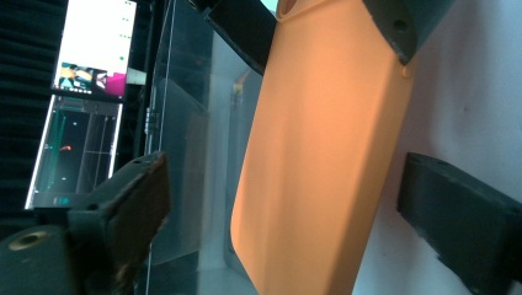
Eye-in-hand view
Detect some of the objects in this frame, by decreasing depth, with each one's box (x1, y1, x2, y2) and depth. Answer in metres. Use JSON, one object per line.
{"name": "computer monitor", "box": [52, 0, 137, 100], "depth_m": 1.420}
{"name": "computer monitor", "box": [26, 96, 123, 209], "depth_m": 1.333}
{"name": "clear acrylic panel", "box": [137, 0, 262, 295], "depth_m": 0.358}

